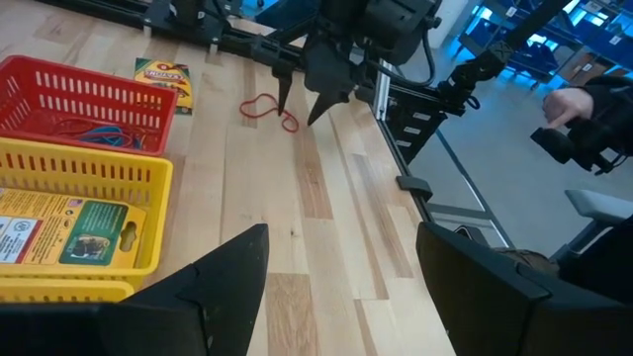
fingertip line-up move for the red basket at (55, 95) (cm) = left: 29.0, then up: 2.6
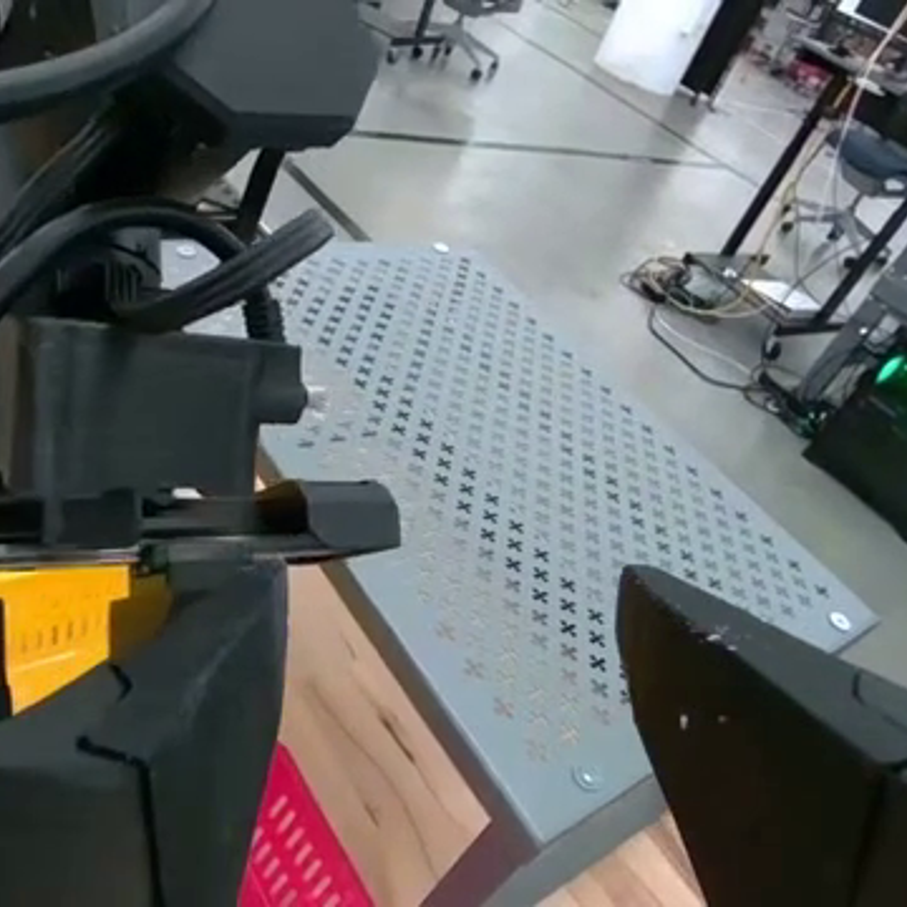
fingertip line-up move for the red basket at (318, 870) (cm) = left: 3.4, then down: 20.5
